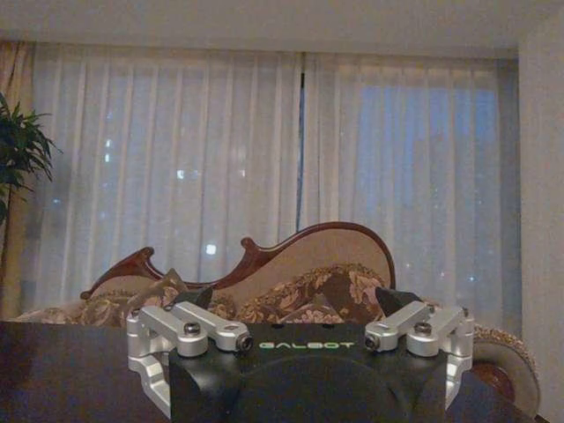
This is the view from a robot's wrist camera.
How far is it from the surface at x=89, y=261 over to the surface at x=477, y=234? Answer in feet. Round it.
9 ft.
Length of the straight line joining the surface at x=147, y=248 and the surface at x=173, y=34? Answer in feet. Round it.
5 ft.
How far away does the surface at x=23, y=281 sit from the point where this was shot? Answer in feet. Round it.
8 ft.
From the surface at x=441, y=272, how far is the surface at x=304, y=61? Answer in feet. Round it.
6 ft.
